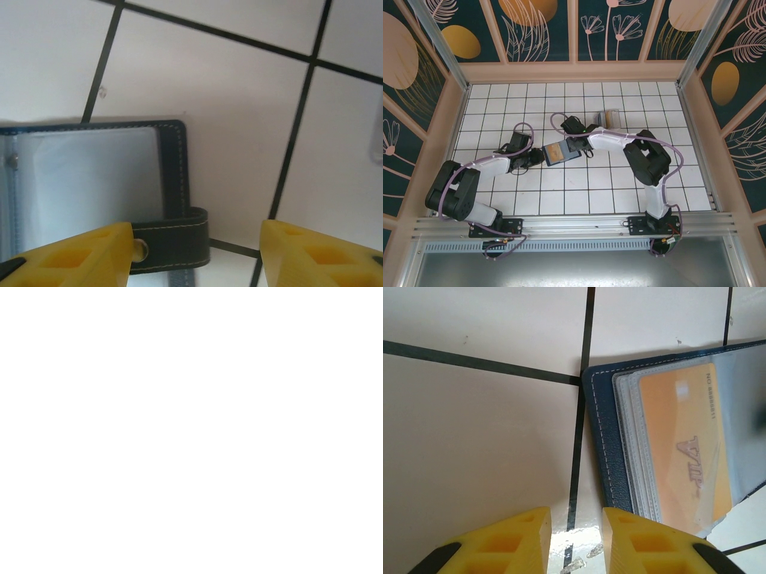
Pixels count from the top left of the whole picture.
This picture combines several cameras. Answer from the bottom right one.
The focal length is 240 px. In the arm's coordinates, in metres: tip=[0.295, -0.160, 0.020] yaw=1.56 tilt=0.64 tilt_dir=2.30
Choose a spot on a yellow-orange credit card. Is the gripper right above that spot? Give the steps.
Yellow-orange credit card: pixel (686, 442)
Where the gripper would land: (563, 508)
Error right in the image ≈ 0.063 m
Error up in the image ≈ 0.028 m
Image right, in the arm's axes = (cos(yaw), sin(yaw)) = (cos(1.56), sin(1.56)) = (0.011, 1.000)
Image up, in the arm's axes = (-sin(yaw), cos(yaw)) = (-1.000, 0.011)
Move = error right · image right + error up · image up = 0.063 · (0.011, 1.000) + 0.028 · (-1.000, 0.011) = (-0.027, 0.063) m
New position = tip + move = (0.295, -0.160) + (-0.027, 0.063) = (0.268, -0.097) m
Distance to move = √((-0.027)² + 0.063²) = 0.069 m
Lined up (within 0.02 m)? 0.069 ≥ 0.02, so no
